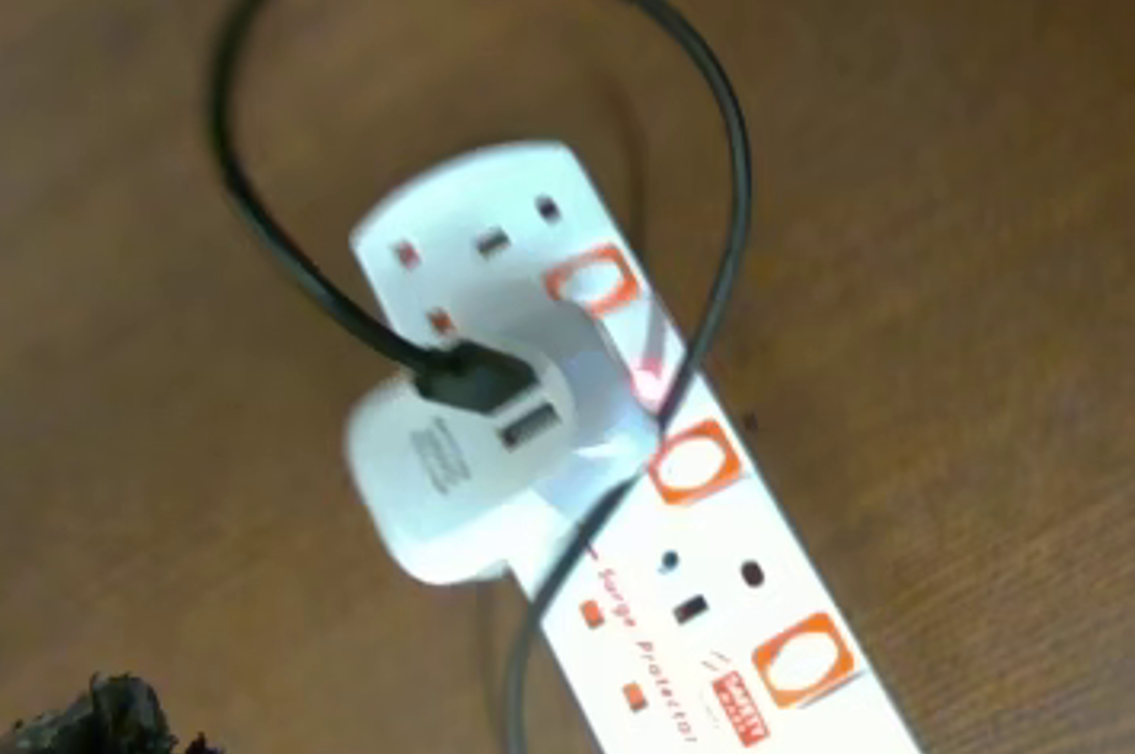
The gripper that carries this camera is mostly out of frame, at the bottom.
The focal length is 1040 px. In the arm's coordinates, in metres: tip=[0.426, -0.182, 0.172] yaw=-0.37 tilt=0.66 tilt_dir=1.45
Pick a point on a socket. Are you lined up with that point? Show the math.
Socket: at (682, 602)
Where the gripper would land, going straight down: (800, 643)
Error right in the picture ≈ -0.028 m
Error up in the picture ≈ 0.008 m
Picture right, in the arm's axes = (cos(yaw), sin(yaw)) = (cos(-0.37), sin(-0.37)) = (0.932, -0.362)
Picture up, in the arm's axes = (-sin(yaw), cos(yaw)) = (0.362, 0.932)
Move = error right · picture right + error up · picture up = -0.028 · (0.932, -0.362) + 0.008 · (0.362, 0.932) = (-0.023, 0.018) m
Goal = tip + move = (0.426, -0.182) + (-0.023, 0.018) = (0.403, -0.164) m
Distance to move = √((-0.023)² + 0.018²) = 0.029 m
Lined up (within 0.02 m)? 0.029 ≥ 0.02, so no
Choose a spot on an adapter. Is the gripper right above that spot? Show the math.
Adapter: at (458, 468)
Where the gripper would land, going straight down: (800, 643)
Error right in the picture ≈ -0.073 m
Error up in the picture ≈ 0.038 m
Picture right, in the arm's axes = (cos(yaw), sin(yaw)) = (cos(-0.37), sin(-0.37)) = (0.932, -0.362)
Picture up, in the arm's axes = (-sin(yaw), cos(yaw)) = (0.362, 0.932)
Move = error right · picture right + error up · picture up = -0.073 · (0.932, -0.362) + 0.038 · (0.362, 0.932) = (-0.054, 0.062) m
Goal = tip + move = (0.426, -0.182) + (-0.054, 0.062) = (0.372, -0.120) m
Distance to move = √((-0.054)² + 0.062²) = 0.082 m
Lined up (within 0.02 m)? 0.082 ≥ 0.02, so no
